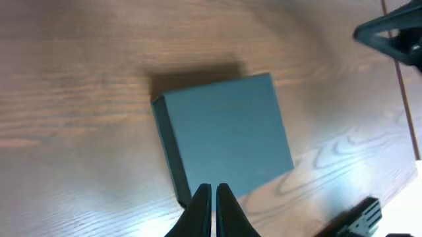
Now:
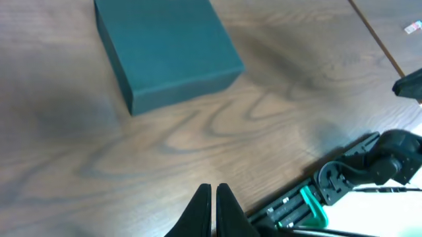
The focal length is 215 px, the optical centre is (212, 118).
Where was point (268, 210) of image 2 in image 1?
out of view
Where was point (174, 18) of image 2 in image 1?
[240, 118]
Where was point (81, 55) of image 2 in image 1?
[134, 137]
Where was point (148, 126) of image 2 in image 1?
hidden
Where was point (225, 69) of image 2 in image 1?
[277, 173]
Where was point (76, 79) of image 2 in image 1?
[129, 167]
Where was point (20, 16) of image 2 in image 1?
[73, 91]
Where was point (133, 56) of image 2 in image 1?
[200, 175]
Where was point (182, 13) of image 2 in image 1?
[248, 109]
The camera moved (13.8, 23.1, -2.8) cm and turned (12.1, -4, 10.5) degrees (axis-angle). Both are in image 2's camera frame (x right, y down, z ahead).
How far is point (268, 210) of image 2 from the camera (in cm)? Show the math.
In image 1: out of view, so can't triangulate
Depth by eye ≈ 37.7 cm
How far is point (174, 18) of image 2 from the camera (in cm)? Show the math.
In image 1: (240, 118)
Lens distortion: small
Corrected for the turn = (240, 118) rotated by (-12.1, 4, -10.5) degrees = (260, 157)
Parallax in y = 157 − 18 = 139 px
Pixels from centre = 157 − 118 = 39 px
Depth = (focal length × move down − pixels from centre × move ahead) ÷ parallax = (215 × 23.1 − 39 × (-2.8)) ÷ 139 = (4966.5 − (-109.2)) ÷ 139 = 5075.7 ÷ 139 = 36.5 cm
